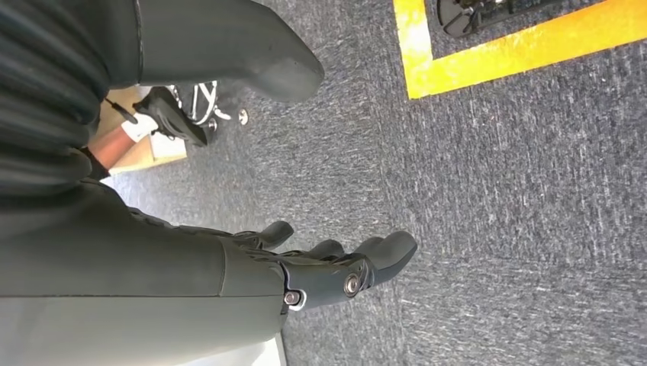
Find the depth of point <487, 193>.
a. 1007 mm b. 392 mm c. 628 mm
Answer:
c
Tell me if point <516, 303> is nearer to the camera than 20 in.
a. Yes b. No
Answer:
b
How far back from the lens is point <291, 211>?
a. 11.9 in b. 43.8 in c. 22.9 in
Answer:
b
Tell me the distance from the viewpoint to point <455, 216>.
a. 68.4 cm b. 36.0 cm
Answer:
a
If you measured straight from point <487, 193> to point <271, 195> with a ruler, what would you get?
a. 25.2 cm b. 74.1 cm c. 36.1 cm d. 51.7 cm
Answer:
b
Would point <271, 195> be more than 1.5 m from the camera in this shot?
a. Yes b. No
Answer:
b
